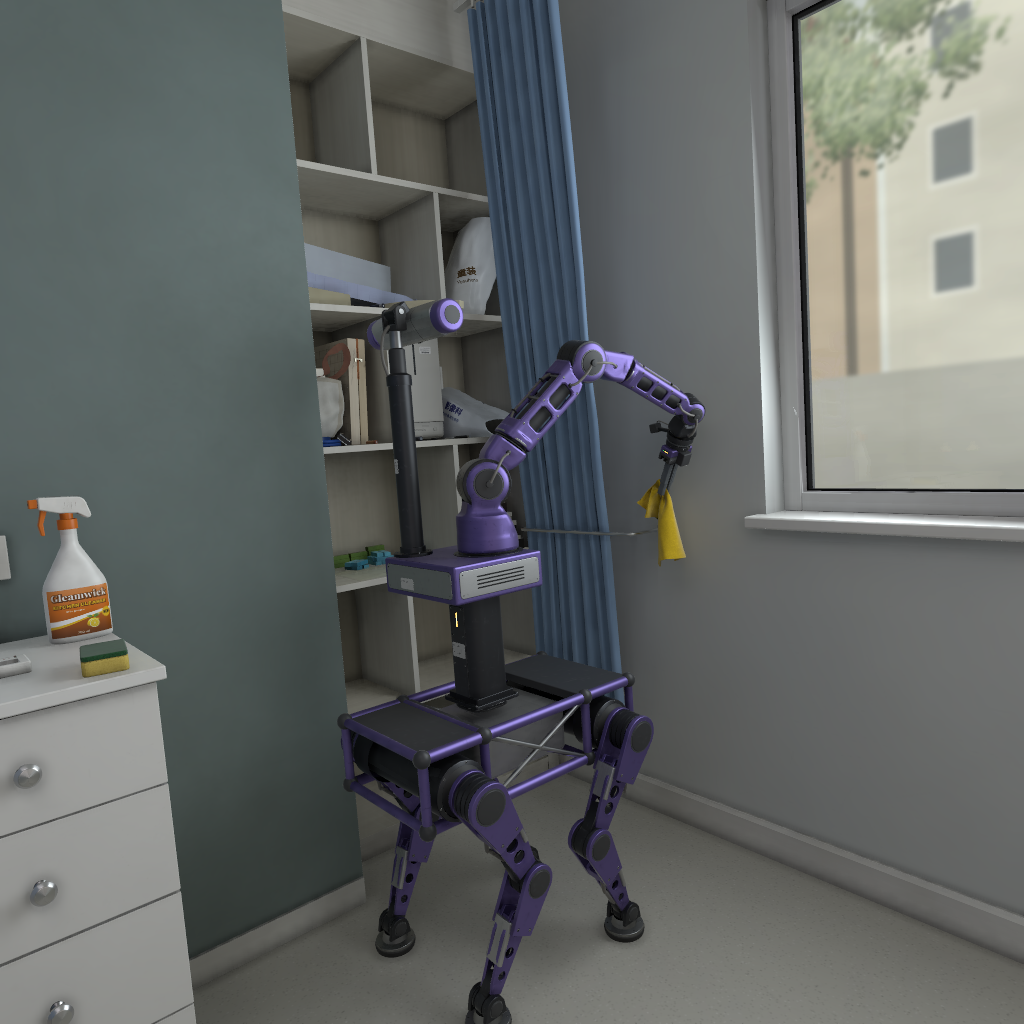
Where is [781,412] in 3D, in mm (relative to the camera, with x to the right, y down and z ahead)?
(700, -258, 1955)

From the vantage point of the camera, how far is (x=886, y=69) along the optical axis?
321.3cm

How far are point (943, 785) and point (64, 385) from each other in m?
2.039

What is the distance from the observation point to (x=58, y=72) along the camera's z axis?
4.807 feet

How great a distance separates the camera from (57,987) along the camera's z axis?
111.1cm

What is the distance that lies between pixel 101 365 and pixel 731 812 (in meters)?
1.926

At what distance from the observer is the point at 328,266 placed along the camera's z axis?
2.209m

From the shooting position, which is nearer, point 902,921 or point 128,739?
point 128,739

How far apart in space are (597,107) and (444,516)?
4.239ft

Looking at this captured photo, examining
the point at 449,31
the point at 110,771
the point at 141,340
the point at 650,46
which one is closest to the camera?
the point at 110,771

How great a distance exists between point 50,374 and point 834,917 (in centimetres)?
207.9

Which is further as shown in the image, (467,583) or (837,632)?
(837,632)

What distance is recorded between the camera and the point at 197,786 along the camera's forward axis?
65.92 inches

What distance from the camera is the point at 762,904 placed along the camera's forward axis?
6.009 feet

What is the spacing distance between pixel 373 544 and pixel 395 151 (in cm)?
131.2

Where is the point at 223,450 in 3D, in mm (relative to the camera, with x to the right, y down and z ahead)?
(-648, -138, 1691)

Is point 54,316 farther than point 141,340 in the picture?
No

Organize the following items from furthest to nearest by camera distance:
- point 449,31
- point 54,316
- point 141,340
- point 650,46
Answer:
1. point 449,31
2. point 650,46
3. point 141,340
4. point 54,316

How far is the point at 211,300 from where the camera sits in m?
1.665

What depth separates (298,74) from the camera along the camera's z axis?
88.40 inches

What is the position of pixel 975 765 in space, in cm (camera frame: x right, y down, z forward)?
(99.5, 54.4, 161.6)

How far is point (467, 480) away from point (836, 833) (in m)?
1.283

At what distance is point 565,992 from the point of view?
158.7 cm
